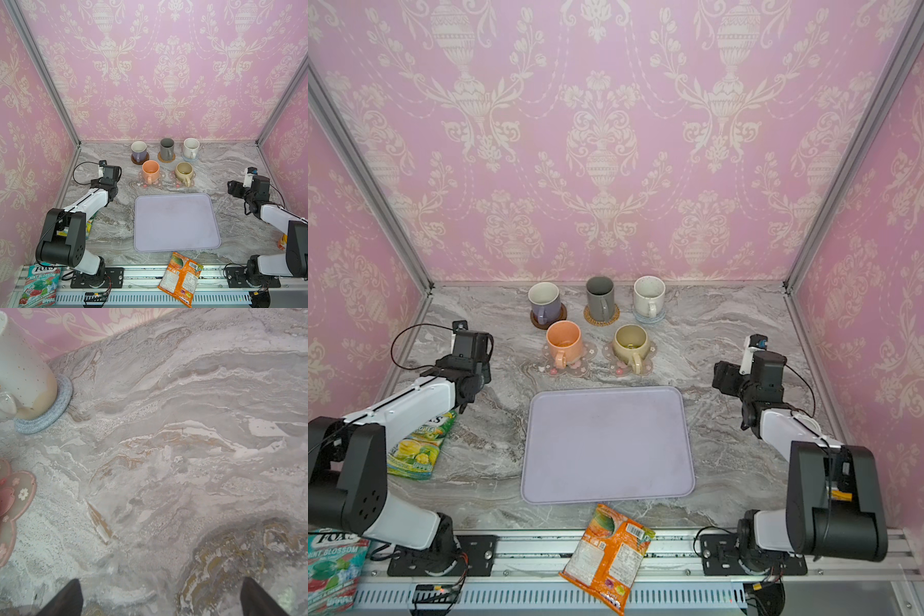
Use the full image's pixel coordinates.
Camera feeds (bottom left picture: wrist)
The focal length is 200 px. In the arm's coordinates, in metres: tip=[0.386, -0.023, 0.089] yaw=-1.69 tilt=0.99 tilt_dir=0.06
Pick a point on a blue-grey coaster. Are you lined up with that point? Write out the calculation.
Blue-grey coaster: pixel (50, 417)
Where the gripper would land, going straight down: (182, 590)
Offset right in the image ~ -0.178 m
Offset up in the image ~ 0.209 m
Image right, in the arm's axes = (cos(yaw), sin(yaw)) = (cos(-1.69), sin(-1.69)) = (-0.119, -0.993)
Image up, in the arm's axes = (-sin(yaw), cos(yaw)) = (0.993, -0.119)
Move = offset right * image right + offset up * image up = -0.178 * (-0.119, -0.993) + 0.209 * (0.993, -0.119) = (0.229, 0.152) m
Goal = tip + move = (0.386, -0.023) + (0.229, 0.152) = (0.615, 0.129) m
Length of the move = sqrt(0.229**2 + 0.152**2) = 0.275 m
Lined up (within 0.02 m)? 0.275 >= 0.02, so no
